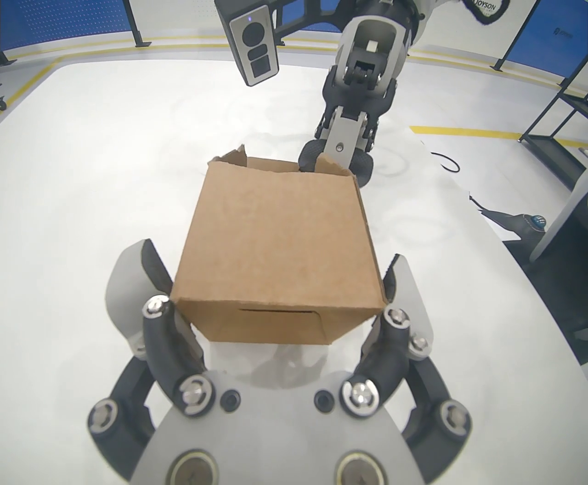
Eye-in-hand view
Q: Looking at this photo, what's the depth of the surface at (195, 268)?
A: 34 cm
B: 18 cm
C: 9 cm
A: C
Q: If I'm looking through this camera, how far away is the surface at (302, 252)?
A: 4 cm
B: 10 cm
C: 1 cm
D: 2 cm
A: B
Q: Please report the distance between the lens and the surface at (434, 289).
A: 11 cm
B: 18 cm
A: B
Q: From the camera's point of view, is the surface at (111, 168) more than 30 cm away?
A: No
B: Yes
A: A
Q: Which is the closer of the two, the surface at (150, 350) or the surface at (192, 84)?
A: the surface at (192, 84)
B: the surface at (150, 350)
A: B
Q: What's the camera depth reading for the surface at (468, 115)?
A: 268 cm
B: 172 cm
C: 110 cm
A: B
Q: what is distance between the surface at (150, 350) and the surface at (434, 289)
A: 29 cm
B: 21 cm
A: B
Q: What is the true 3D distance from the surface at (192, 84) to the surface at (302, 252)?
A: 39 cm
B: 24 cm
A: A
